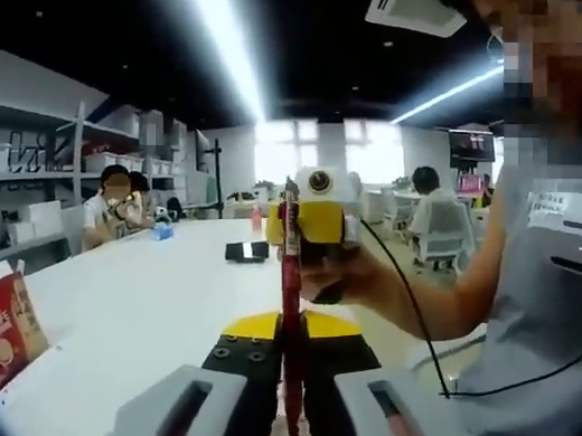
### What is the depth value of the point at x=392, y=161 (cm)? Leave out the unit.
475.8

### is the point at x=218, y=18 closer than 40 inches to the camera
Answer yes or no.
No

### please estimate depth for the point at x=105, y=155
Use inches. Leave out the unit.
81.6

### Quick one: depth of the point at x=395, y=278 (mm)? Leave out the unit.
270

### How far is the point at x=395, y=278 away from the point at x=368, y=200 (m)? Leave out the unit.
4.785

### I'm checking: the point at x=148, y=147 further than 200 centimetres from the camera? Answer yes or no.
Yes

